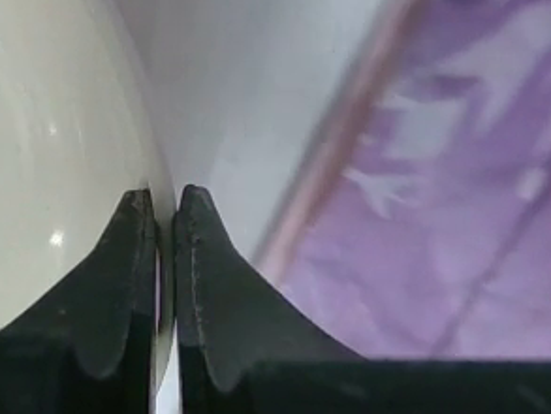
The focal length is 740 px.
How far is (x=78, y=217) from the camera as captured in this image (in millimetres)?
158

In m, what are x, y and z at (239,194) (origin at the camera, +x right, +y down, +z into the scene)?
(-0.009, -0.003, 0.180)

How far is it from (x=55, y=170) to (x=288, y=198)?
0.186 feet

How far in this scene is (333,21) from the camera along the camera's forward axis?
0.160 metres

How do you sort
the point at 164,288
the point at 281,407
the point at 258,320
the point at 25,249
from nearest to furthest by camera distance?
the point at 281,407 < the point at 258,320 < the point at 164,288 < the point at 25,249

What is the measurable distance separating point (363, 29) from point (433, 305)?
0.073 m

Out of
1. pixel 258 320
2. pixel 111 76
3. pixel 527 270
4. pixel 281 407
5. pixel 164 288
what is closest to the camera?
pixel 281 407

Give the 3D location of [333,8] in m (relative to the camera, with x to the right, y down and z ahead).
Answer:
(0.013, -0.043, 0.158)

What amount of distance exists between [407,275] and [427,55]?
56 mm

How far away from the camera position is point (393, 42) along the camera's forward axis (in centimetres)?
16.2

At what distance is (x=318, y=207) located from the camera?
0.181 metres

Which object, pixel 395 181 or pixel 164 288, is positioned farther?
pixel 395 181

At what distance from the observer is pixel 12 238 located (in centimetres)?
16.4

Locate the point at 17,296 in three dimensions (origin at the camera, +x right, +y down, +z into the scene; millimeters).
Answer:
(-61, 22, 172)

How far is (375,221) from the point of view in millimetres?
182

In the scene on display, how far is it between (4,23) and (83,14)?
1.7 centimetres

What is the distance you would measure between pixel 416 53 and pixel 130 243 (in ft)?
0.274

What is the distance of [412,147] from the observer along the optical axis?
173 mm

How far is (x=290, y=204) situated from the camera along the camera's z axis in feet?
0.592

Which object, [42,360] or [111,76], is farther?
[111,76]

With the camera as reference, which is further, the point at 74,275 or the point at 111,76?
the point at 111,76

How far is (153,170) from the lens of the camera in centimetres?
14.9

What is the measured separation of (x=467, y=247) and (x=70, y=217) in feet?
0.307
